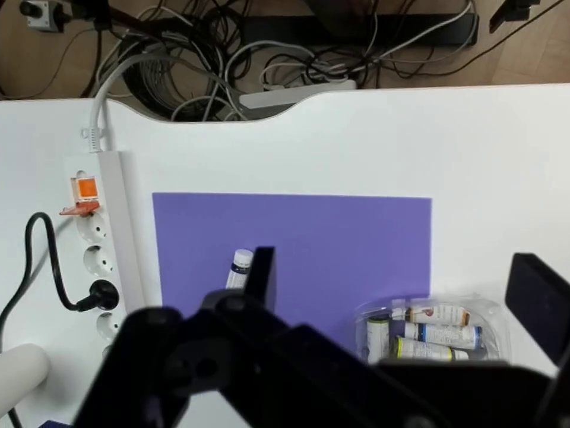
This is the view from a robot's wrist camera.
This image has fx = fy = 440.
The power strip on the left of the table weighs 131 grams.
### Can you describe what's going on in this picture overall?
The view looks down on a white table with a flat rectangular sheet on it, along with a power strip and a clear container of small tubes. Dark, blurry gripper parts cover much of the lower part of the picture. Beyond the table edge, a tangle of cables lies over a wooden floor.

### Which has the lower depth value, the purple mat at pixel x=311, y=237 or the surface at x=77, y=72?
Should be the purple mat at pixel x=311, y=237.

### I'd like to know which is nearer the camera: the surface at x=433, y=68 or the surface at x=88, y=308.
The closer one is the surface at x=88, y=308.

### Check whether the black plug at pixel x=104, y=293 lies at a greater depth than the surface at x=461, y=336. Yes or no?
yes

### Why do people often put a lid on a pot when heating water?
A lid keeps the heat in, so the water boils sooner.

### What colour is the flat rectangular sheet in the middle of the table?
The sheet is purple.

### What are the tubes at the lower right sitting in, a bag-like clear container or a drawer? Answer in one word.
Container

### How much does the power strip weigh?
The power strip weighs 131 grams.

